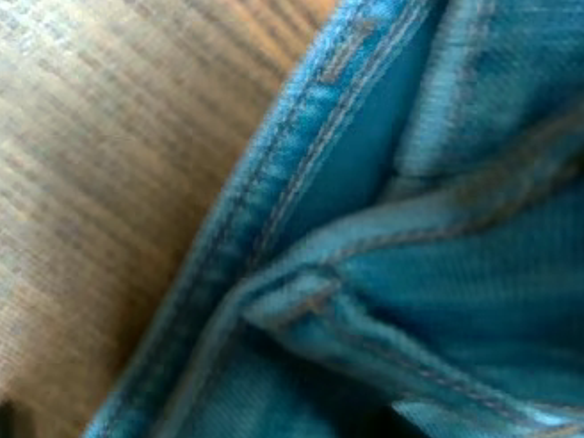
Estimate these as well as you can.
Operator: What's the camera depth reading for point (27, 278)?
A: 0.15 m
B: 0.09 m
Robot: B: 0.09 m
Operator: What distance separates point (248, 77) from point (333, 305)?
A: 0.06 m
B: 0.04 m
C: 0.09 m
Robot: B: 0.04 m
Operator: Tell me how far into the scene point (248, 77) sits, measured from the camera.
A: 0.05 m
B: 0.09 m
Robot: B: 0.09 m
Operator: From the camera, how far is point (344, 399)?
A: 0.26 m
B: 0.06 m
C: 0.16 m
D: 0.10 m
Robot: D: 0.10 m
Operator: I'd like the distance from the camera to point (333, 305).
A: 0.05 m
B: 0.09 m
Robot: B: 0.09 m
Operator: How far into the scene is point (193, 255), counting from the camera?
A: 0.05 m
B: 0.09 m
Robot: B: 0.09 m
